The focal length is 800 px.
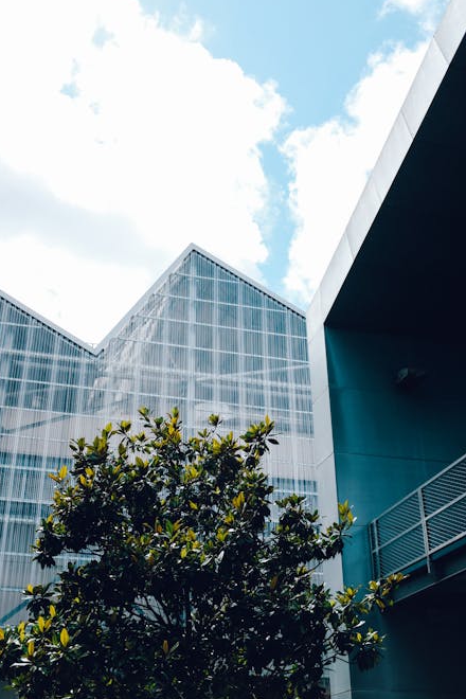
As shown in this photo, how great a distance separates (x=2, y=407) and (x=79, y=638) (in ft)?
71.4

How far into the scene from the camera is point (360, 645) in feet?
27.9

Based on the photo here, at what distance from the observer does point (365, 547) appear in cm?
1143

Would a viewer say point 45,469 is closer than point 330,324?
No

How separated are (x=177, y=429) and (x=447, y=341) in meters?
5.62

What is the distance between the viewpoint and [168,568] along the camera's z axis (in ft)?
26.1

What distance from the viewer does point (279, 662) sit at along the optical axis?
8215 mm

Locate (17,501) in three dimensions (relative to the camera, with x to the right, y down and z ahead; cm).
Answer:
(-729, 514, 2701)

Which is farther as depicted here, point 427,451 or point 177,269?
point 177,269

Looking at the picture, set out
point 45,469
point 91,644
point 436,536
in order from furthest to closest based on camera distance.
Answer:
point 45,469 → point 436,536 → point 91,644

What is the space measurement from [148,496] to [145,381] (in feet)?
70.9

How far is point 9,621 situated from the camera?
25.6 metres

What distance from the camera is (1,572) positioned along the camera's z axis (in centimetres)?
2596

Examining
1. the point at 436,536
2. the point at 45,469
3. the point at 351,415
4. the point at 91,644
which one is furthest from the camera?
the point at 45,469

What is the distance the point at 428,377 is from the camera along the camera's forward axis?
1292 centimetres

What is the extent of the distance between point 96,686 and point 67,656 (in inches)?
29.4

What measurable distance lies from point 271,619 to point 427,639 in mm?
3666

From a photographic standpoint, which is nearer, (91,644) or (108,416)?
(91,644)

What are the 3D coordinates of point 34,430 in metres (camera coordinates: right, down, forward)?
(-7.10, 2.90, 28.54)

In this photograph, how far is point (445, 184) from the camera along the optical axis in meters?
10.2

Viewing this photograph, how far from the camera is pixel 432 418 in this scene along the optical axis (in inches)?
497

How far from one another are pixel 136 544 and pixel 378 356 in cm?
617

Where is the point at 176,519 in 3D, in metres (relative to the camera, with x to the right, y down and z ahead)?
(-0.65, 1.94, 9.16)
